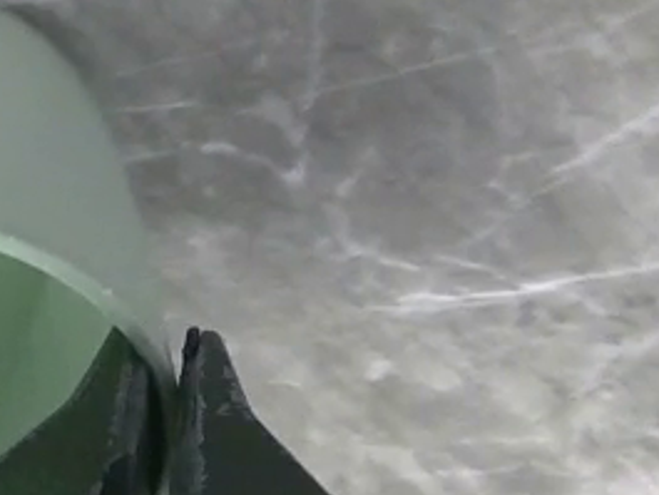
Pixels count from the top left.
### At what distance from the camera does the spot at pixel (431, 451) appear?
About 280 mm from the camera.

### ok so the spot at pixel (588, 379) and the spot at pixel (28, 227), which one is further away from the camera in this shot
The more distant is the spot at pixel (588, 379).

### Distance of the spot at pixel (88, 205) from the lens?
Roughly 136 mm from the viewpoint.

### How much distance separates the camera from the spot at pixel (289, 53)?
207 mm, roughly.

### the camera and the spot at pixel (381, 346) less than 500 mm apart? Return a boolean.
true

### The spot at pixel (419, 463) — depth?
The depth is 284 mm.

